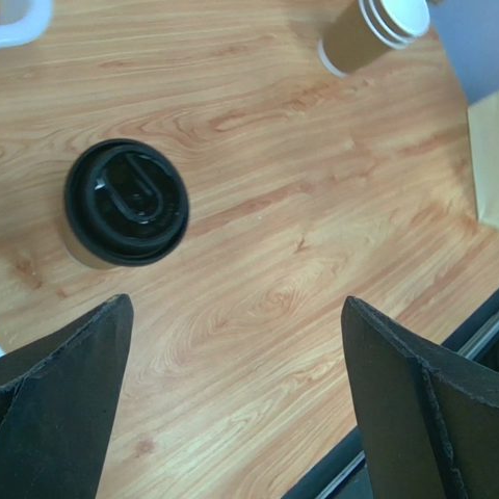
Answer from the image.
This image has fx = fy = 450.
The camera's distance to the black lid seen at (126, 202) comes out to 29.7 centimetres.
Measured across, the black lid seen at (126, 202) comes to 8.1 centimetres.
